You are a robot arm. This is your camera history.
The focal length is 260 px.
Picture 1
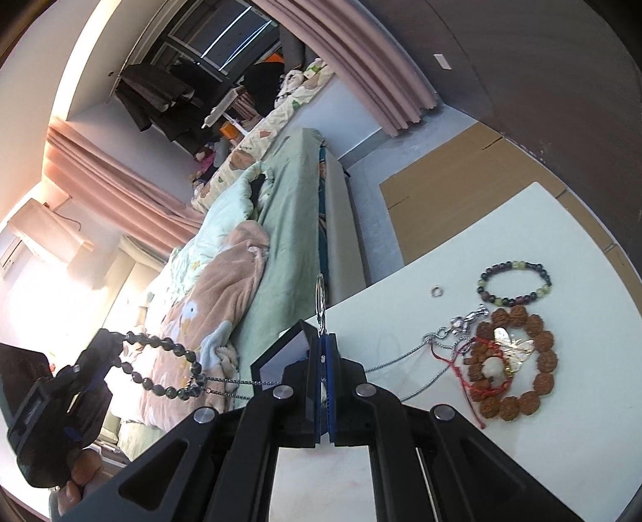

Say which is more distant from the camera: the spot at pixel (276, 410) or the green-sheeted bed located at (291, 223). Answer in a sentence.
The green-sheeted bed located at (291, 223) sits farther back.
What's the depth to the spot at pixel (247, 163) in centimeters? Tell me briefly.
Looks like 169.3 centimeters.
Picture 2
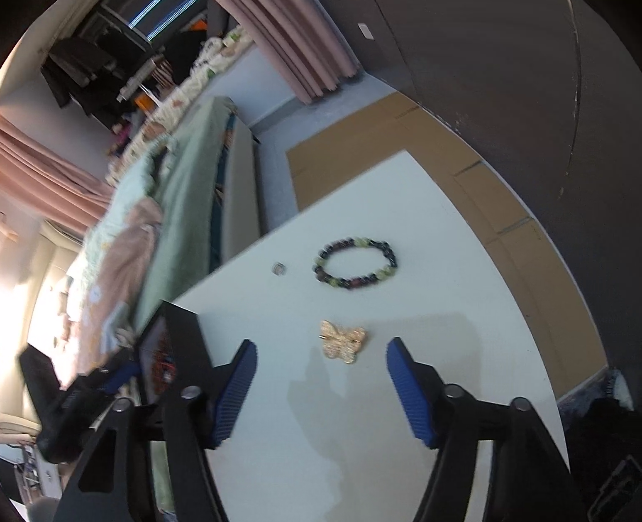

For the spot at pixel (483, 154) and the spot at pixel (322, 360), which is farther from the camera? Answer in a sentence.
The spot at pixel (483, 154) lies farther out.
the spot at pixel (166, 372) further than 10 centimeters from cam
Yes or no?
yes
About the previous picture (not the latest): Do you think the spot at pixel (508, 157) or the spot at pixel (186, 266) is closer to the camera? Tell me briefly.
Going with the spot at pixel (508, 157).
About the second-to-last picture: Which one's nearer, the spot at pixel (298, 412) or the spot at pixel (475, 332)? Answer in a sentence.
That's the spot at pixel (298, 412).
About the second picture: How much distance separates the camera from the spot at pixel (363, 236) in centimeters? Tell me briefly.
Depth: 23.3 centimeters.
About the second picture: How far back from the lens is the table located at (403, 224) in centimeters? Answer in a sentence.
The table located at (403, 224) sits about 21.5 centimeters away.
